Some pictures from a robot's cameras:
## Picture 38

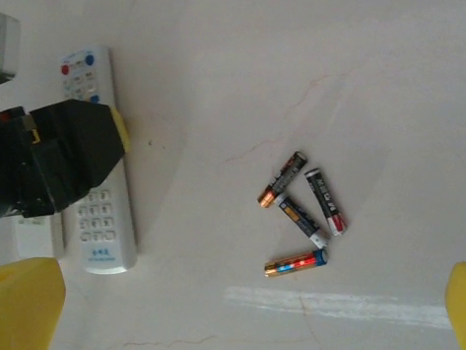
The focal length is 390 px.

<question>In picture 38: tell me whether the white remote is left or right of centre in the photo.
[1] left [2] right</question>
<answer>[1] left</answer>
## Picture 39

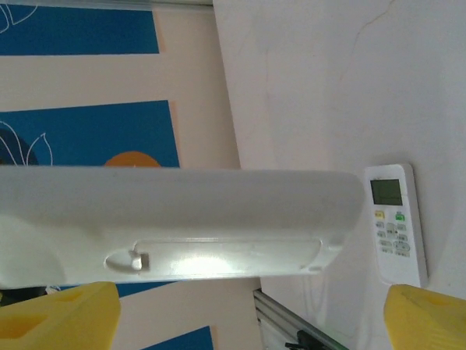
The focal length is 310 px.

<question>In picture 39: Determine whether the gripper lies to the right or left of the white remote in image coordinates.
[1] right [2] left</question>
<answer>[2] left</answer>
